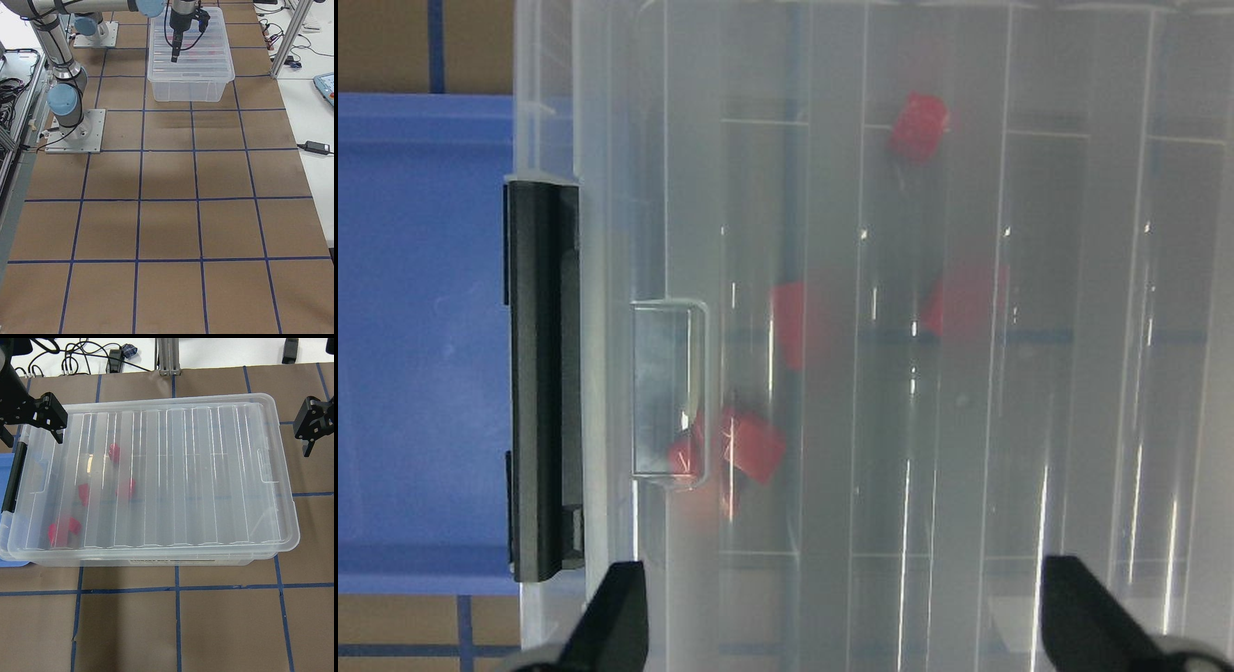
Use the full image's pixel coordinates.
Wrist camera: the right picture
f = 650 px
Q: How long is the black clip bar near column 541, row 380, as best you can tell? No need to be exact.
A: About 0.18 m
Q: How far is the black clip bar near column 541, row 380 from me, looking through this camera? No need to be exact.
A: About 0.28 m
